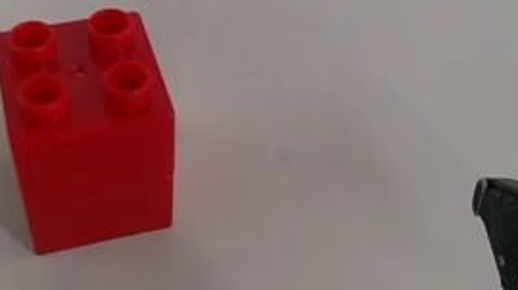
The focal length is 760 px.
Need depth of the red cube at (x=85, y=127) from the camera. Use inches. 5.4 inches from the camera.
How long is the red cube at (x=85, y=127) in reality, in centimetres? close to 4.6 centimetres
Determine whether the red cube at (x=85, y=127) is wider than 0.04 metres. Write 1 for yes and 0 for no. 0
